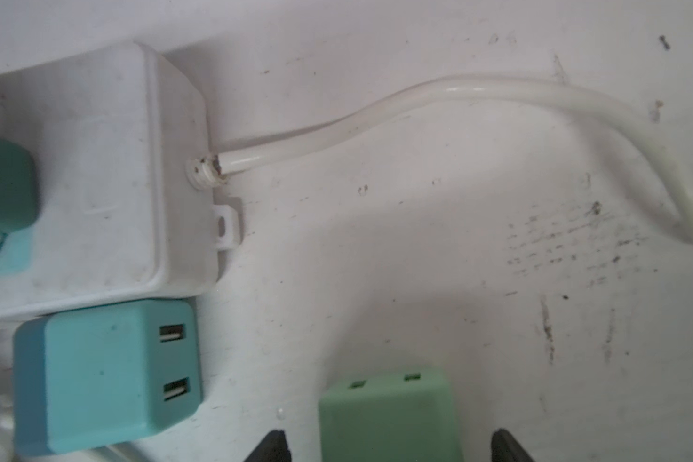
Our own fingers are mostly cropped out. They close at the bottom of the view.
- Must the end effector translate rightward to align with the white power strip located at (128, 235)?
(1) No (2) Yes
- (1)
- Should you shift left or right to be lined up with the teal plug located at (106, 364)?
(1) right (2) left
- (2)
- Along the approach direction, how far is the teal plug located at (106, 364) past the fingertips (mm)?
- 14mm
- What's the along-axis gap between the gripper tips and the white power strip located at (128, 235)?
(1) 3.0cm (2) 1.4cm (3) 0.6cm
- (1)
